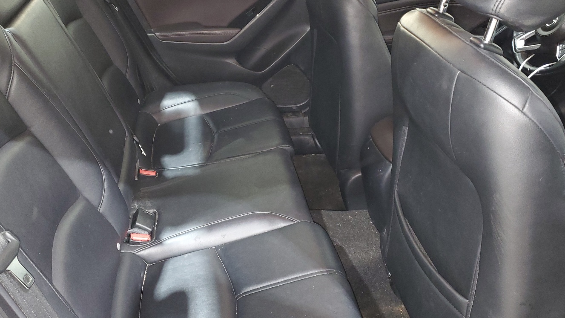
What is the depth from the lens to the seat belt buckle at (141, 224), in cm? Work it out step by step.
Opposite edges: (141, 207), (141, 243)
True size across the line of sight: about 8.9 cm
Apparent size = 243 - 207 = 36 px
Focal length: about 510 px
Depth = focal length * true size / apparent size = 510 * 8.9 / 36 = 126.1 cm
